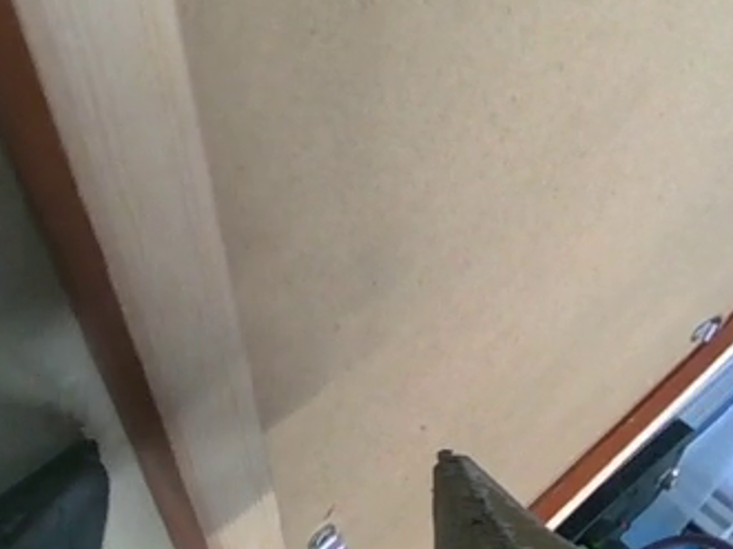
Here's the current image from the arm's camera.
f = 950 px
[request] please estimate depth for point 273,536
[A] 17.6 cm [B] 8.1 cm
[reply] [A] 17.6 cm
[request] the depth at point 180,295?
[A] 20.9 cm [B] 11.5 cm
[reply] [B] 11.5 cm
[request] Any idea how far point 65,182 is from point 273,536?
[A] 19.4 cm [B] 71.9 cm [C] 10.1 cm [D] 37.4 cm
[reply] [C] 10.1 cm
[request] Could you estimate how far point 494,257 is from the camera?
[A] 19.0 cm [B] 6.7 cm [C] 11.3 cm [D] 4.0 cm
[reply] [A] 19.0 cm
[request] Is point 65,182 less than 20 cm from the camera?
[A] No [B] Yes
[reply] [B] Yes
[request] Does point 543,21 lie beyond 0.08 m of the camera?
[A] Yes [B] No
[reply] [A] Yes
